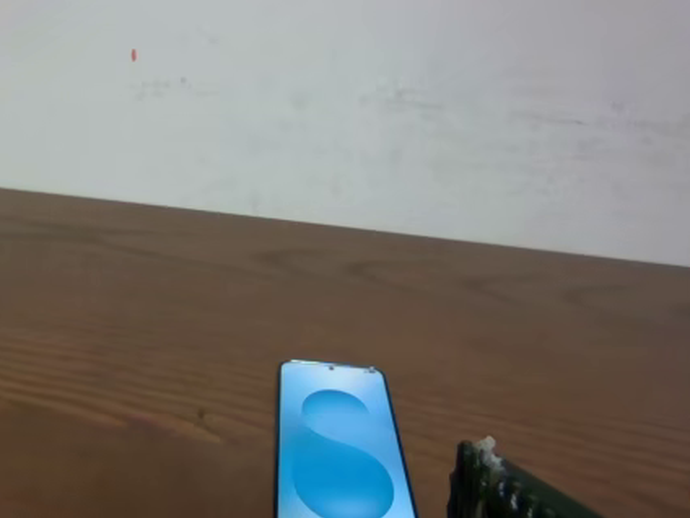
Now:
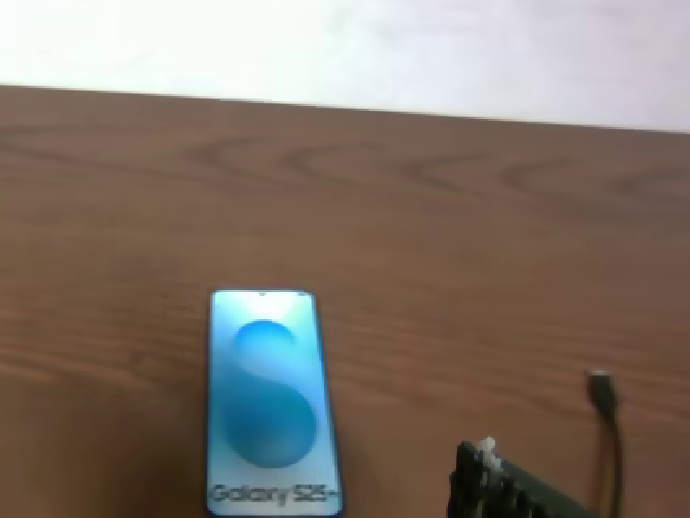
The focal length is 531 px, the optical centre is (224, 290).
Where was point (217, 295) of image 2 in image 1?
[286, 365]
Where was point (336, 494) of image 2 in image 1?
out of view
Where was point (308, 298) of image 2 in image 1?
[378, 375]
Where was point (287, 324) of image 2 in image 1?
[357, 395]
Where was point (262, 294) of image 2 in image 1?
[331, 368]
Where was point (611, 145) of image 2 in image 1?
[670, 279]
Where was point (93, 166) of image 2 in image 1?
[170, 260]
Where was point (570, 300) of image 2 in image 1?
[656, 404]
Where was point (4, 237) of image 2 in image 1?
[84, 305]
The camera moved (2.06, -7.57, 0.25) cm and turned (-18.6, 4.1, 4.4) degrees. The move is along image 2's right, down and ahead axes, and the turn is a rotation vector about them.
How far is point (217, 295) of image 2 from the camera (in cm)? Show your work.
In image 1: (286, 365)
Lens distortion: small
Without the rotation = (286, 365) rotated by (18.6, -4.1, -4.4) degrees = (247, 188)
Shift in y = 188 − 295 = -107 px
Pixels from centre = 188 − 290 = -102 px
Depth = (focal length × move down − pixels from centre × move ahead) ÷ shift = (531 × (-7.57) − (-102) × 0.25) ÷ (-107) = (-4019.67 − (-25.5)) ÷ (-107) = -3994.17 ÷ (-107) = 37.3 cm
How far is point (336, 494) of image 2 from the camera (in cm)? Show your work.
In image 1: out of view, so can't triangulate
Depth by eye ≈ 28.2 cm
